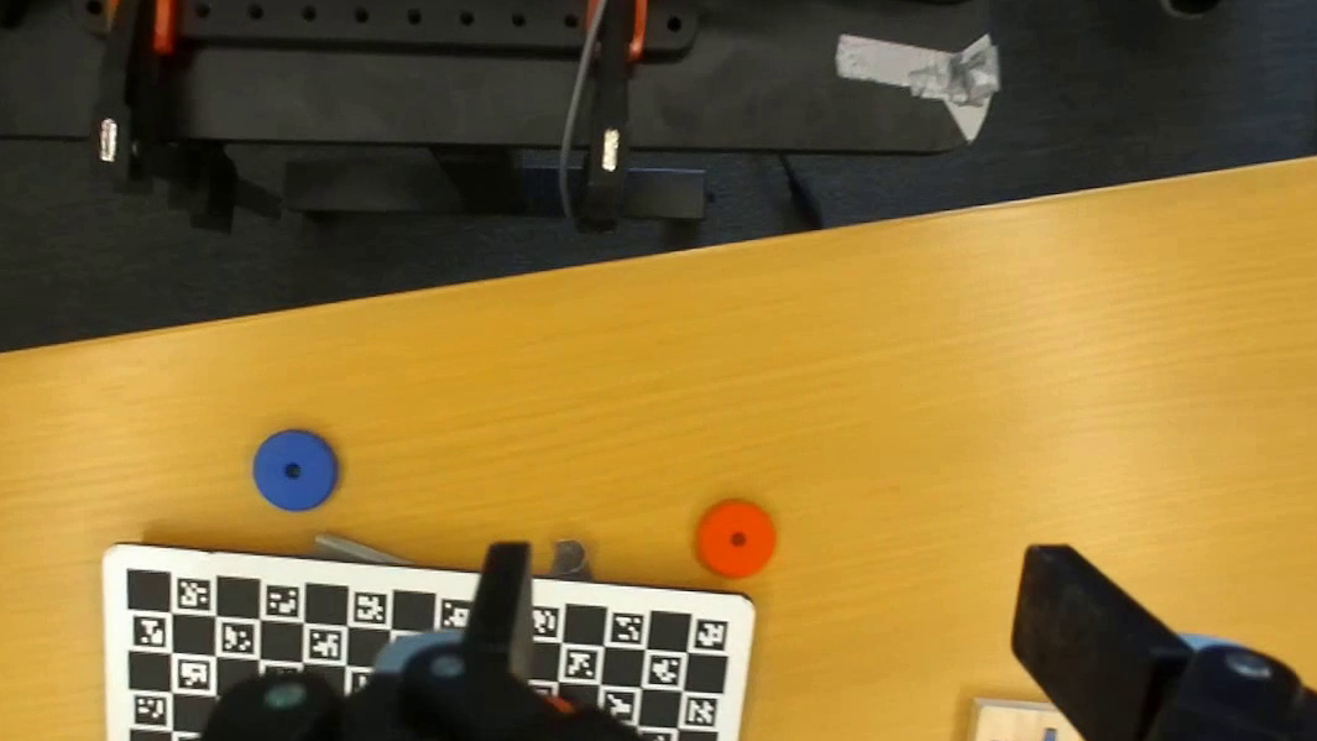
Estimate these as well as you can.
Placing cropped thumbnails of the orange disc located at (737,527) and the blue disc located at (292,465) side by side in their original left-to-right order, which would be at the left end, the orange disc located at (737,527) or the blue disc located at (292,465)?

the blue disc

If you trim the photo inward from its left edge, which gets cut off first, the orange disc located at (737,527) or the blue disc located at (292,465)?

the blue disc

